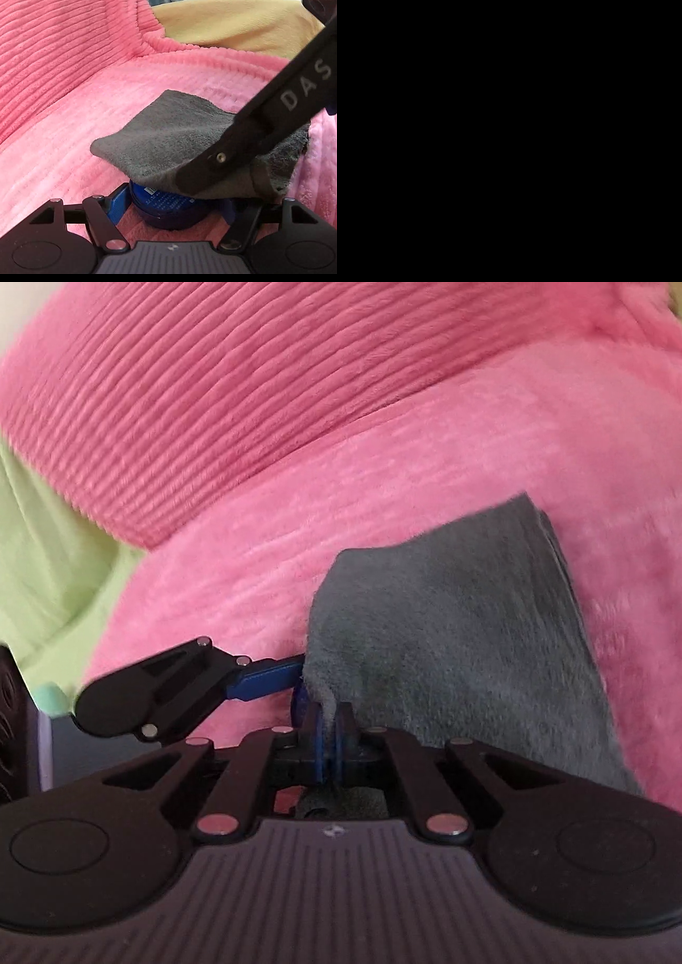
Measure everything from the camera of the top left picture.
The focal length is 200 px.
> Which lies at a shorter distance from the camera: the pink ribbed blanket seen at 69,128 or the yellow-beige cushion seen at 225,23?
the pink ribbed blanket
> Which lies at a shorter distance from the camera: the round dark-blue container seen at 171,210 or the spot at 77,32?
the round dark-blue container seen at 171,210
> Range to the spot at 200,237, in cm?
11.6 centimeters
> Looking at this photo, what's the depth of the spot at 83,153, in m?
0.211 meters
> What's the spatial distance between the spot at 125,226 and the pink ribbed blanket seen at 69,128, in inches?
7.6 inches
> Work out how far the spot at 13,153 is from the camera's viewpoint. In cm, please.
24.1 centimeters
